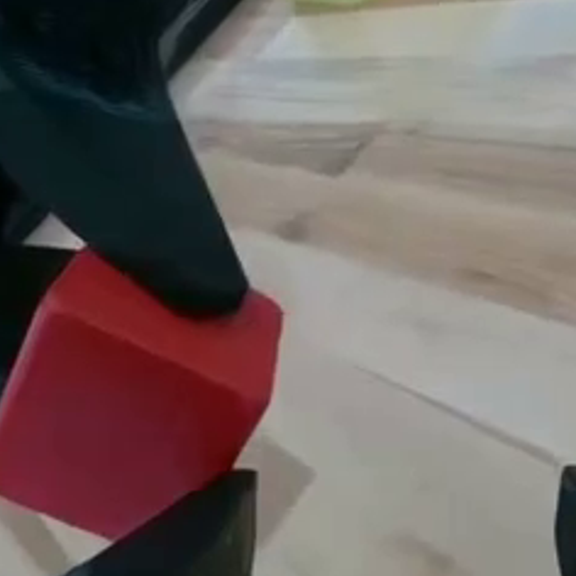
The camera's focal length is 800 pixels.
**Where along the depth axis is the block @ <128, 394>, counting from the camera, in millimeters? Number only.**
99

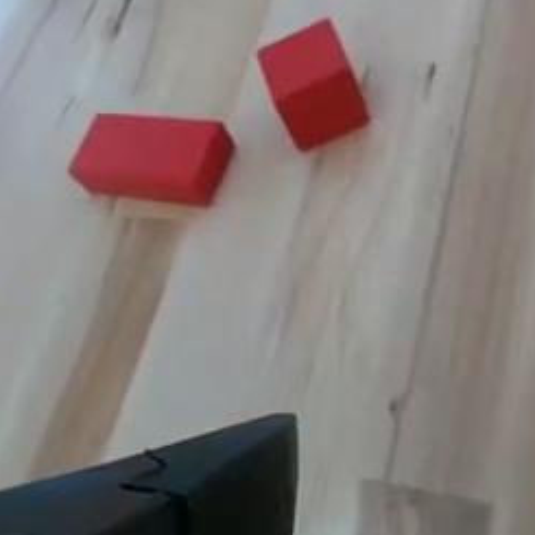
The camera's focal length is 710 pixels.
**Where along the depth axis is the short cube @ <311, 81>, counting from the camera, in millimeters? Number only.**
250

